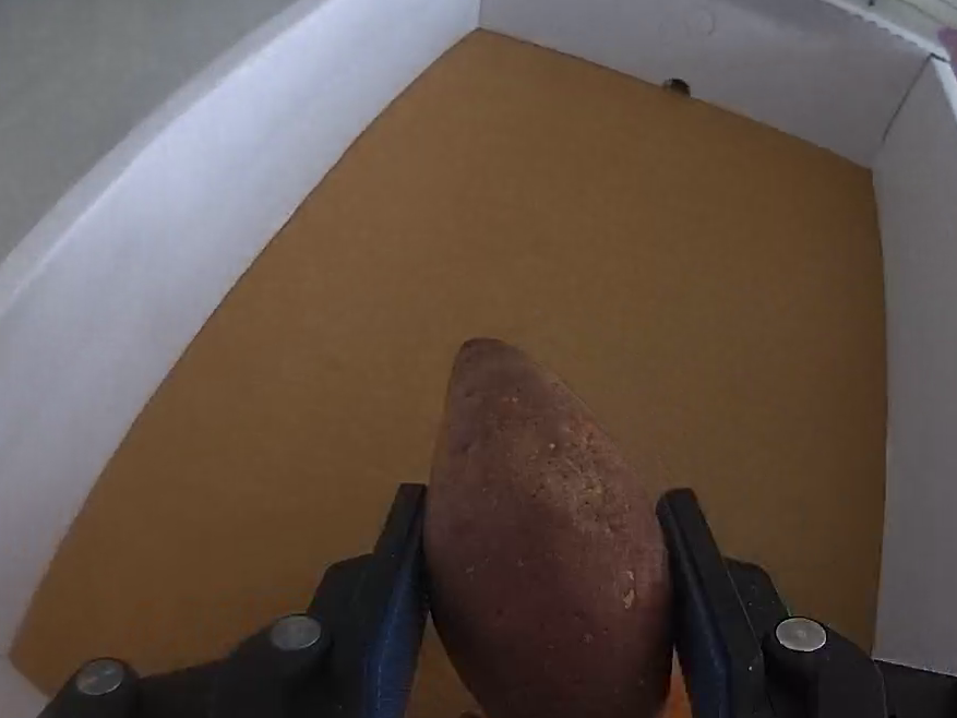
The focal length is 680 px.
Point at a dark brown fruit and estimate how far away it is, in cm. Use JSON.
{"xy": [541, 534], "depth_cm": 9.1}
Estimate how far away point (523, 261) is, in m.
0.29
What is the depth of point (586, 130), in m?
0.36
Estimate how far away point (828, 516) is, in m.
0.24
